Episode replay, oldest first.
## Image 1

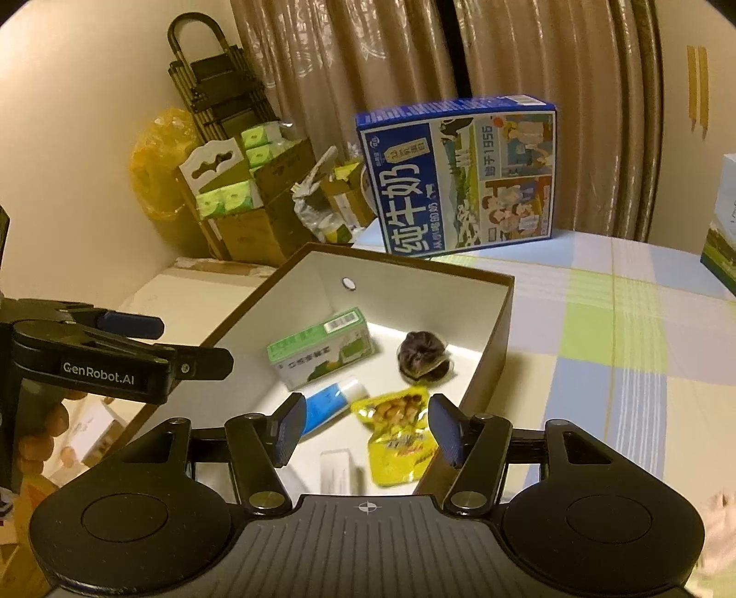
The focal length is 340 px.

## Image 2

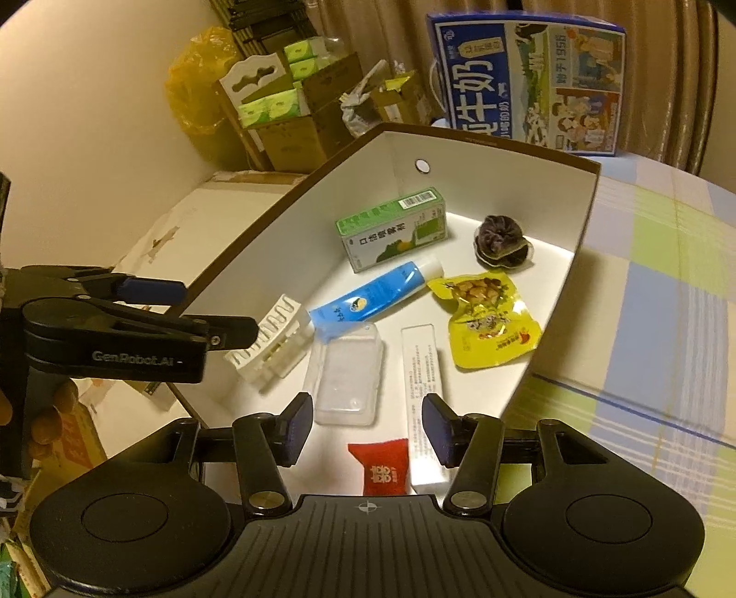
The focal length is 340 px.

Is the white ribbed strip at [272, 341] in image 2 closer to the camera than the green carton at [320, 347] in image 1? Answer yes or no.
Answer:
yes
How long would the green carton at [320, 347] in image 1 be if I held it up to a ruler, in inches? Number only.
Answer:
4.3
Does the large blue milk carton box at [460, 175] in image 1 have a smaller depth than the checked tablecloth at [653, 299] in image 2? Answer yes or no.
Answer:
no
